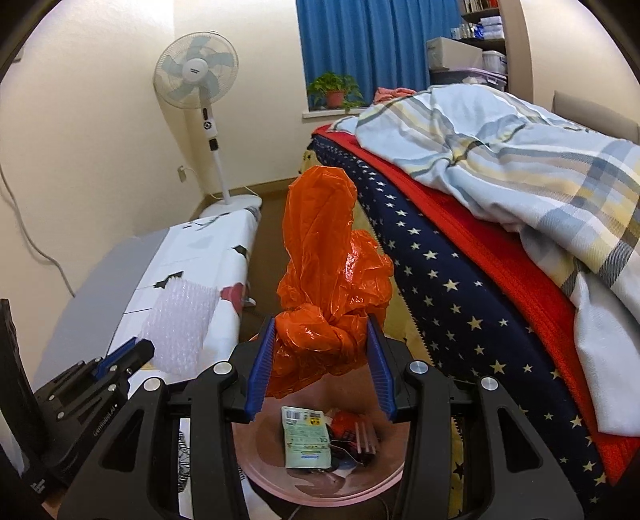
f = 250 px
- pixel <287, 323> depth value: 11.1 cm.
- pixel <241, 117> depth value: 126.0 cm.
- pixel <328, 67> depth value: 161.4 cm.
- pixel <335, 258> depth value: 12.5 cm.
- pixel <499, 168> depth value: 24.2 cm.
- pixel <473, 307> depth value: 16.3 cm.
